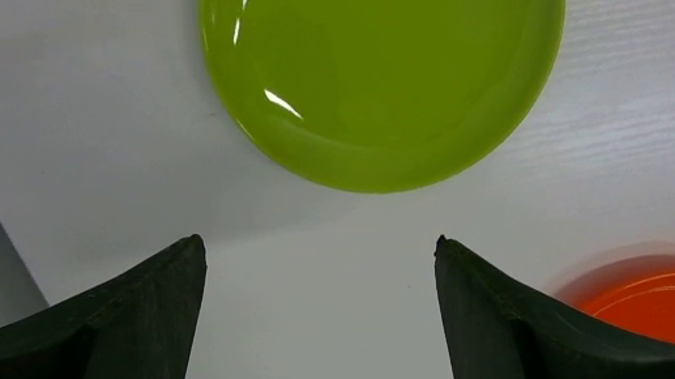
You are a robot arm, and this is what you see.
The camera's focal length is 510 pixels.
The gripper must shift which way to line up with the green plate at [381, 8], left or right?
I'm going with right.
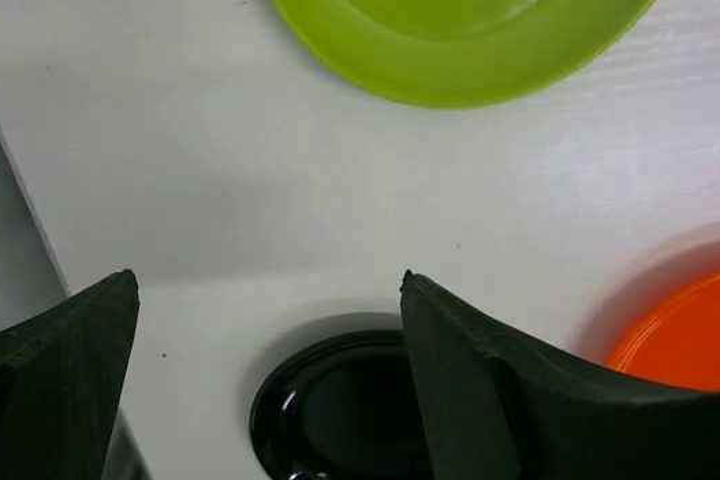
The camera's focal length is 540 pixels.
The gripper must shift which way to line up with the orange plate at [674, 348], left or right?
I'm going with right.
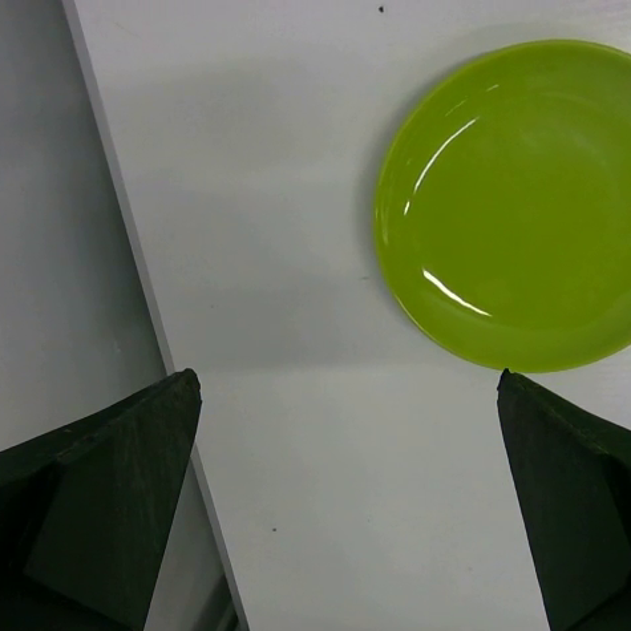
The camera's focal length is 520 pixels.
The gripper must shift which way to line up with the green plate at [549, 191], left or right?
I'm going with right.
